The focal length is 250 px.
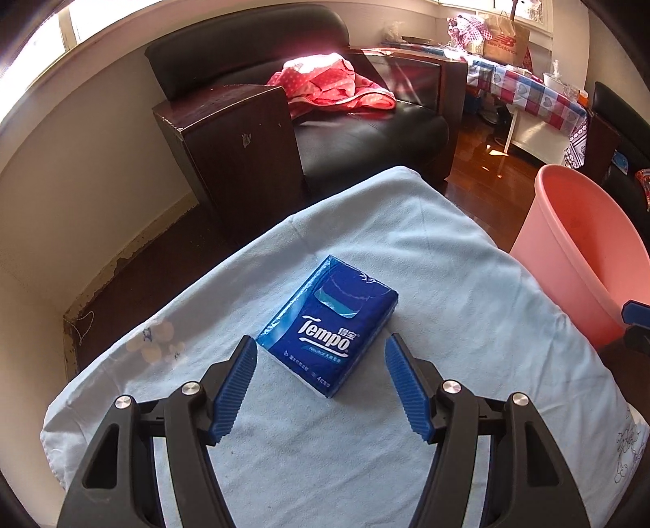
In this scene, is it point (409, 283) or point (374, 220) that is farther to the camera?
point (374, 220)

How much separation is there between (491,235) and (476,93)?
144.1cm

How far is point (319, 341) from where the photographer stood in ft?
0.438

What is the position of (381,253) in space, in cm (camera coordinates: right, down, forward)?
(4.5, -1.8, 19.0)

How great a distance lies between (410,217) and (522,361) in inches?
5.88

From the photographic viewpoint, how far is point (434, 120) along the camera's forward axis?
0.612m

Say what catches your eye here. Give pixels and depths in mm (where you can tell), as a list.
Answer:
- black armchair (365,130): 555 mm
- blue Tempo tissue pack (330,321): 139 mm
- bucket (577,251)
- red dotted cloth (333,85): 622 mm
- light blue cloth (447,275): 173 mm
- checked cover (528,93)

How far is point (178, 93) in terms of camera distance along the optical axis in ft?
1.774

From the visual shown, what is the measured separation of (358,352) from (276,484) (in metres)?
0.101

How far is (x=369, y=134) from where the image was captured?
55.0cm

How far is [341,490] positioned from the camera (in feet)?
0.354

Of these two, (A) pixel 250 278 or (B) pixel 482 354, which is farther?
(A) pixel 250 278

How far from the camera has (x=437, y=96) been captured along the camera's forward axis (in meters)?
0.579

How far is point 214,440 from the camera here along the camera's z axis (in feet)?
0.198

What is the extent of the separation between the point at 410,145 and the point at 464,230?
52.0cm

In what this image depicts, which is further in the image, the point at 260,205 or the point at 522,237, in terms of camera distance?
the point at 260,205

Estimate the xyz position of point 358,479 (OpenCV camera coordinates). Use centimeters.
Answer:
(2.1, 12.0, 11.1)

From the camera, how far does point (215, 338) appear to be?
168 millimetres
